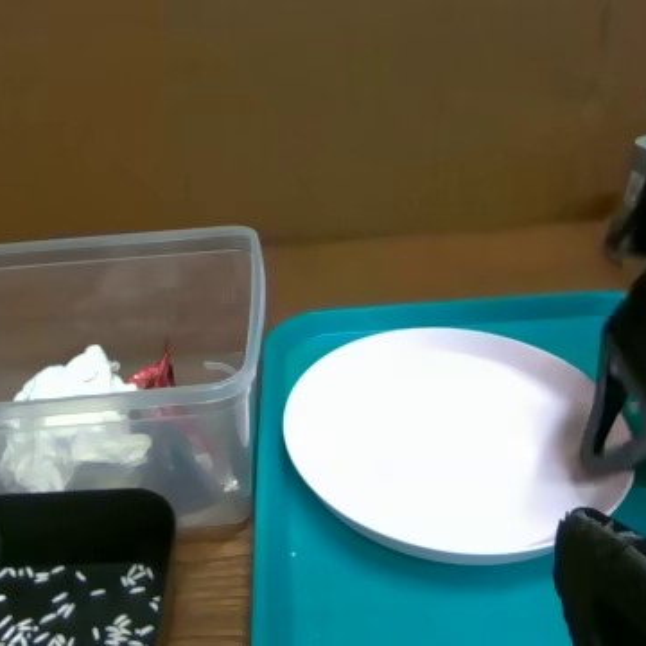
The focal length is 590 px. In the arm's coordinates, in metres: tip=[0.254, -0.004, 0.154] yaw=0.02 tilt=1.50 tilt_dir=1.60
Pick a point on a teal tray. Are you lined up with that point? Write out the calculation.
Teal tray: pixel (343, 593)
Where the gripper would land if lowered vertically: below the picture
Error right in the picture ≈ 0.019 m
Error up in the picture ≈ 0.102 m
Picture right, in the arm's axes = (cos(yaw), sin(yaw)) = (cos(0.02), sin(0.02)) = (1.000, 0.020)
Picture up, in the arm's axes = (-sin(yaw), cos(yaw)) = (-0.020, 1.000)
Move = error right × picture right + error up × picture up = 0.019 × (1.000, 0.020) + 0.102 × (-0.020, 1.000) = (0.017, 0.102) m
Goal = tip + move = (0.254, -0.004) + (0.017, 0.102) = (0.271, 0.098) m
Distance to move = √(0.017² + 0.102²) = 0.103 m
Lined up (within 0.02 m)? 0.103 ≥ 0.02, so no
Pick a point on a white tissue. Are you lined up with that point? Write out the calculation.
White tissue: pixel (56, 442)
Where the gripper would land if lowered vertically: below the picture
Error right in the picture ≈ -0.102 m
Error up in the picture ≈ 0.127 m
Picture right, in the arm's axes = (cos(yaw), sin(yaw)) = (cos(0.02), sin(0.02)) = (1.000, 0.020)
Picture up, in the arm's axes = (-sin(yaw), cos(yaw)) = (-0.020, 1.000)
Move = error right × picture right + error up × picture up = -0.102 × (1.000, 0.020) + 0.127 × (-0.020, 1.000) = (-0.105, 0.125) m
Goal = tip + move = (0.254, -0.004) + (-0.105, 0.125) = (0.149, 0.121) m
Distance to move = √((-0.105)² + 0.125²) = 0.163 m
Lined up (within 0.02 m)? 0.163 ≥ 0.02, so no
